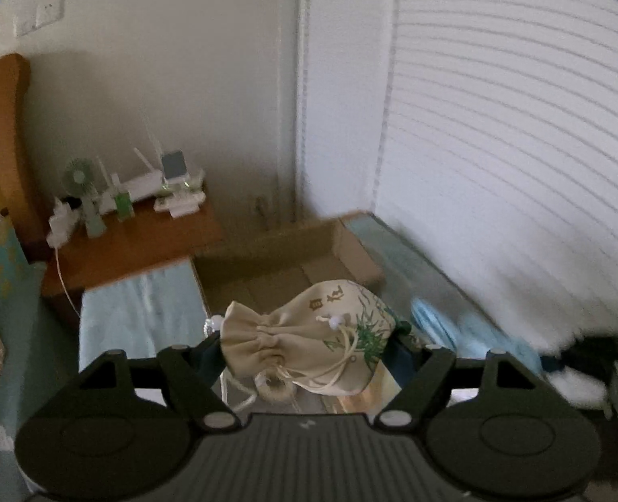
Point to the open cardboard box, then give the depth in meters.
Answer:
(342, 248), 0.456 meters

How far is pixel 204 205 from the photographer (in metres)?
0.736

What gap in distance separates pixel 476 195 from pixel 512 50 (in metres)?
0.217

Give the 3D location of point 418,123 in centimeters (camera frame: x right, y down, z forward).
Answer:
(18.1, -21.1, 44.1)

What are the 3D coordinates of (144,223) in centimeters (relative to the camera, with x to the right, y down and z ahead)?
(-40.8, -7.1, 66.5)

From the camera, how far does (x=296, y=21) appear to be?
720 mm

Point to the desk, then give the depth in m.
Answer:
(140,240), 0.611 m

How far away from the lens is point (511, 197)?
1.059ft

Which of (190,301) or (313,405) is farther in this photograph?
(190,301)

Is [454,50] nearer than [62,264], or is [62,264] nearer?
[454,50]

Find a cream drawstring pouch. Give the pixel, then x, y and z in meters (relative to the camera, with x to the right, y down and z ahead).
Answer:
[311,337], at (0.001, 0.037, 0.125)

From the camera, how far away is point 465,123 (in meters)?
0.355

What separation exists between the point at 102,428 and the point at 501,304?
466 mm

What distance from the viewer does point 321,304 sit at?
0.137 meters

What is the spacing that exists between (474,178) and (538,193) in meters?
0.105

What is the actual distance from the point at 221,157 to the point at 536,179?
0.878 meters

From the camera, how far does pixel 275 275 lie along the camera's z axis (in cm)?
44.3

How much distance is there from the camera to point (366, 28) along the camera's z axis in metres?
0.493

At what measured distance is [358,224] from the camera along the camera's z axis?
0.567 metres

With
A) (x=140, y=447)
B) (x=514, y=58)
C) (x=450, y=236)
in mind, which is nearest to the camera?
(x=140, y=447)
